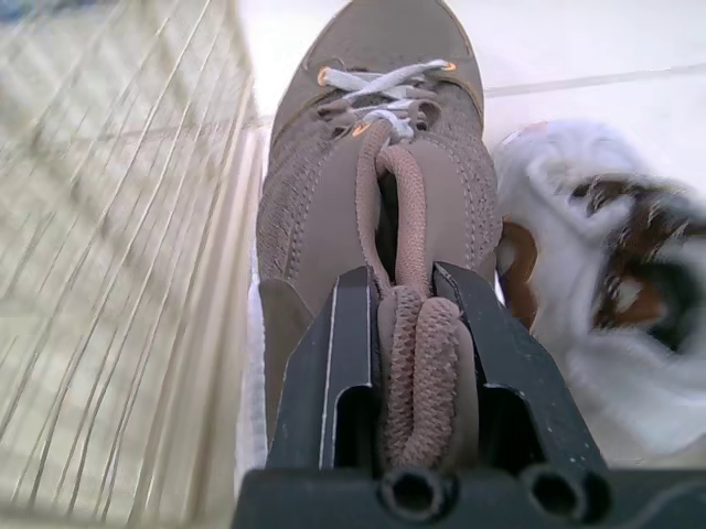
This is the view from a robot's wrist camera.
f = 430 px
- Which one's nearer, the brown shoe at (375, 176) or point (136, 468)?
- The brown shoe at (375, 176).
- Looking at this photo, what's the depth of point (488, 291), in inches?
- 3.2 inches.
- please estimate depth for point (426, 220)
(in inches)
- 3.8 inches.
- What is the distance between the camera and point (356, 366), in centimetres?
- 6.2 centimetres.
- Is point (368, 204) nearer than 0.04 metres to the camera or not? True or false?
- False.
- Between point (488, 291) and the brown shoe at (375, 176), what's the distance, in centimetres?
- 4.2 centimetres.
